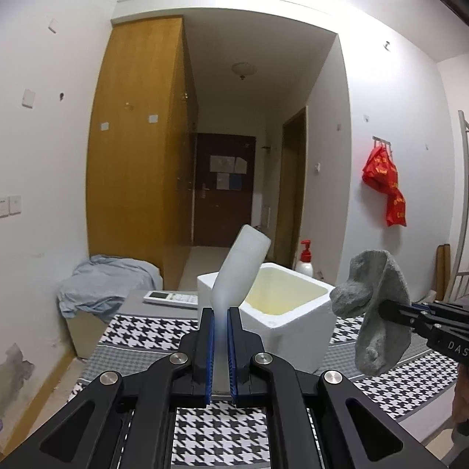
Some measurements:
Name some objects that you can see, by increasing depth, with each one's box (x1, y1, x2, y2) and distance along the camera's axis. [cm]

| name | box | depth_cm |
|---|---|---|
| gray cloth | [330, 250, 411, 376] | 18.6 |
| white foam box | [197, 263, 337, 373] | 26.1 |
| white remote control | [143, 291, 198, 309] | 59.7 |
| red plastic bag | [362, 144, 407, 227] | 118.9 |
| gray cloth | [58, 255, 163, 323] | 119.3 |
| wooden wardrobe | [86, 17, 198, 290] | 140.0 |
| brown door | [273, 109, 306, 268] | 289.1 |
| white paper sheet | [210, 155, 235, 173] | 378.6 |
| brown door | [194, 133, 256, 247] | 379.7 |
| white paper sheet | [234, 157, 247, 174] | 380.9 |
| white paper sheet | [216, 173, 230, 190] | 388.1 |

